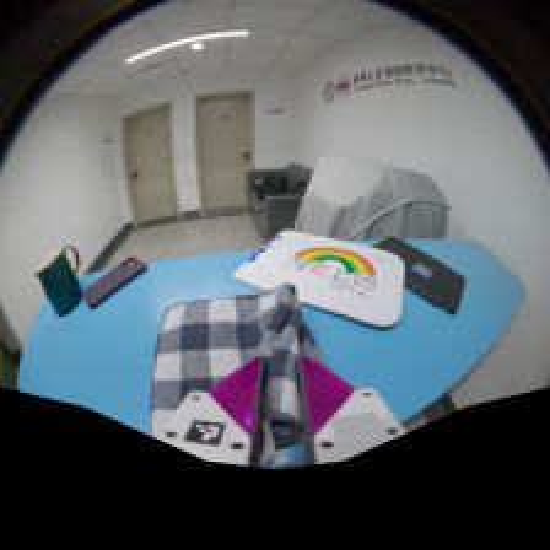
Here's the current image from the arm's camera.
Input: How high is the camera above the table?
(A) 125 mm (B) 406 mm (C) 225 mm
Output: (C)
